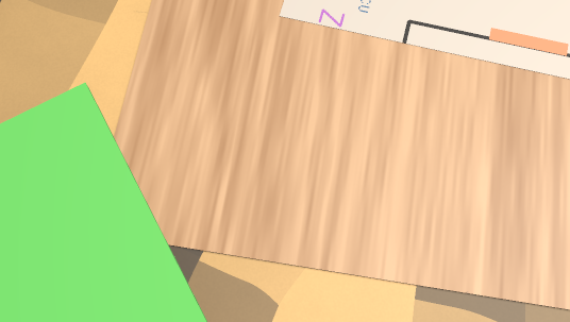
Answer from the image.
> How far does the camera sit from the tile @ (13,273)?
around 196mm
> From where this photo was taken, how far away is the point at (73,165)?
around 208mm
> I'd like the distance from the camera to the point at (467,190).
around 206mm
